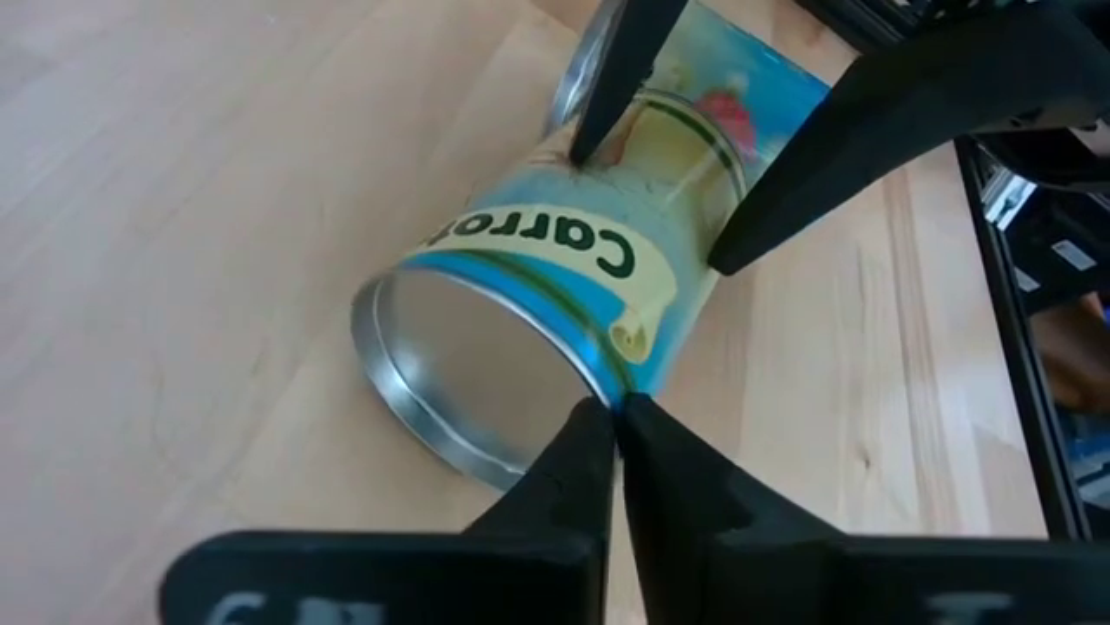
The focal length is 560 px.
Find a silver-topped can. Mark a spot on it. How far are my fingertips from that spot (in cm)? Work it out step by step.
Where the fingertips would meet: pixel (611, 416), depth ≈ 11.0 cm
Silver-topped can: pixel (529, 313), depth ≈ 10.1 cm
Ahead = object depth - fingertip depth = 10.1 - 11.0 = -0.9 cm
Right of the fingertips ≈ -1.5 cm
Down from the fingertips ≈ -2.0 cm
Total distance = √(ahead² + right² + down²) = √((-0.9)² + (-1.5)² + (-2.0)²) = 2.7 cm
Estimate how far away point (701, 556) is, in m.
0.060
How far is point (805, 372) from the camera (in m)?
0.236
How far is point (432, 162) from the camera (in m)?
0.197
